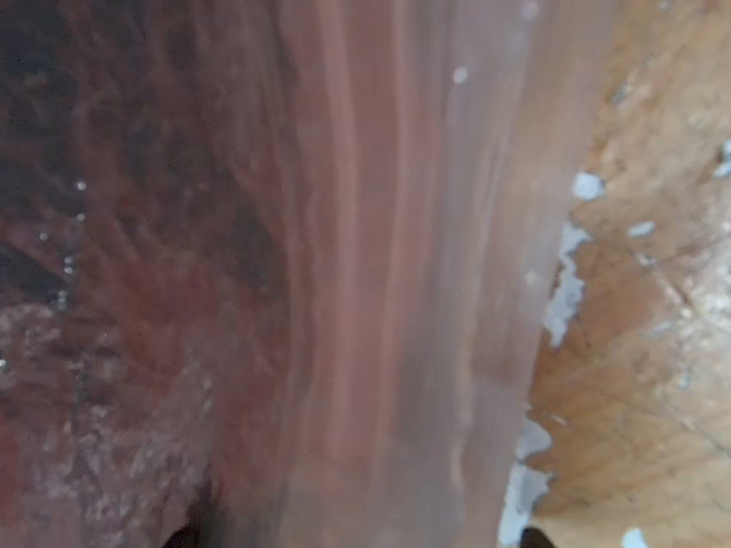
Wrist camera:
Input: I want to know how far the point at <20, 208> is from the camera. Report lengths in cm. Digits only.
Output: 9.3
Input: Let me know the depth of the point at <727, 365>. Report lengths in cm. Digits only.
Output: 8.6
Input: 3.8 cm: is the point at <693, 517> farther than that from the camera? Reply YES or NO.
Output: YES
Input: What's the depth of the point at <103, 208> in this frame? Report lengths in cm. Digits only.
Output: 9.1
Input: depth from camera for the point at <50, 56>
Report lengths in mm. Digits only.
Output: 84
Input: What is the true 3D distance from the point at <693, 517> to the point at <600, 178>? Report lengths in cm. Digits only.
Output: 6.2
